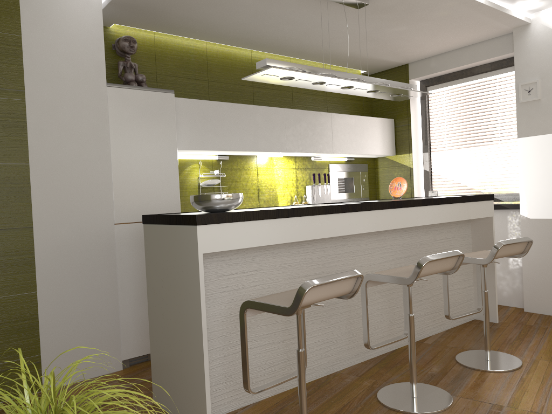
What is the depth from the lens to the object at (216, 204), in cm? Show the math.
Opposite edges: (191, 203), (242, 201)
Real span parallel to the image plane ≈ 30.5 cm
Span in pixels = sqrt((242 - 191)^2 + (203 - 201)^2) = 51 px
Focal length ≈ 480 px
Distance from the camera = focal length * real span / span in pixels = 480 * 30.5 / 51 = 287.1 cm
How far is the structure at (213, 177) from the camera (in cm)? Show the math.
Opposite edges: (220, 160), (220, 194)
Real span parallel to the image plane ≈ 31.0 cm
Span in pixels = 194 - 160 = 34 px
Distance from the camera = focal length * real span / span in pixels = 480 * 31.0 / 34 = 437.6 cm
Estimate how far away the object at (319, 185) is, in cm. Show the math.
Opposite edges: (319, 173), (319, 197)
Real span parallel to the image plane ≈ 25.6 cm
Span in pixels = 197 - 173 = 24 px
Distance from the camera = focal length * real span / span in pixels = 480 * 25.6 / 24 = 512.0 cm
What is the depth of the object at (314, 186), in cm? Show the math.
Opposite edges: (313, 173), (314, 203)
Real span parallel to the image plane ≈ 32.5 cm
Span in pixels = sqrt((314 - 313)^2 + (203 - 173)^2) = 30 px
Distance from the camera = focal length * real span / span in pixels = 480 * 32.5 / 30 = 520.0 cm
